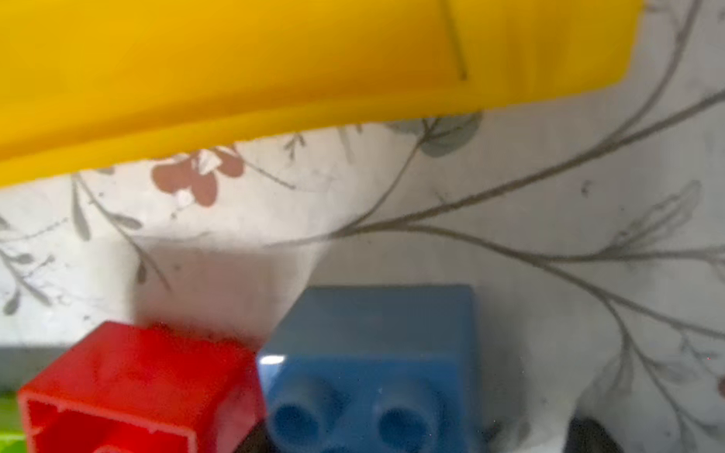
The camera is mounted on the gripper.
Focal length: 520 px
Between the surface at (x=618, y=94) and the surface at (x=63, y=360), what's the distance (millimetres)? about 103 mm
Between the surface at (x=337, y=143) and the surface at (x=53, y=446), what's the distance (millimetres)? about 68 mm
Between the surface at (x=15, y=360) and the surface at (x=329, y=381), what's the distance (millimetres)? about 86 mm
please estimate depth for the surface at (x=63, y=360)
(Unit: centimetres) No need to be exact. about 10 cm
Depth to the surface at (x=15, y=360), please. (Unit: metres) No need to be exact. about 0.13 m
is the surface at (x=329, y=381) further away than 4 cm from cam yes
